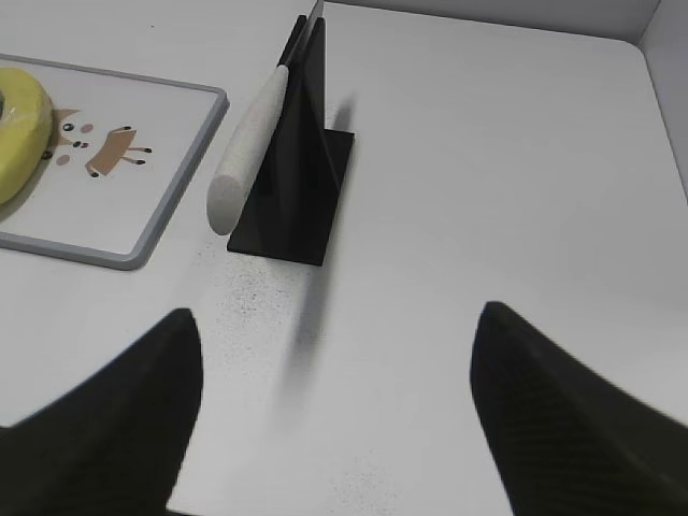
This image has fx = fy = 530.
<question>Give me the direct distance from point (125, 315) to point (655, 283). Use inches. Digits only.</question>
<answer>15.9</answer>
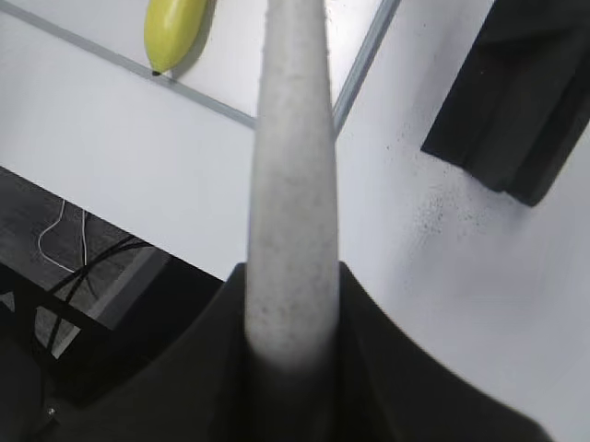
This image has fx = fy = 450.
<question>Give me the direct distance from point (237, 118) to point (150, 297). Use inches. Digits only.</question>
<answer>17.0</answer>
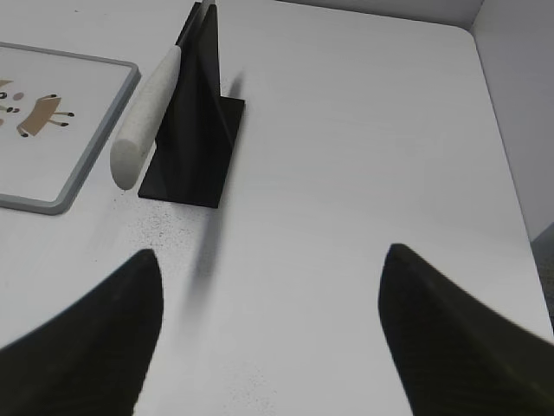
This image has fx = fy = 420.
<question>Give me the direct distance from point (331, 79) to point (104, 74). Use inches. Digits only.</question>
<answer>10.9</answer>
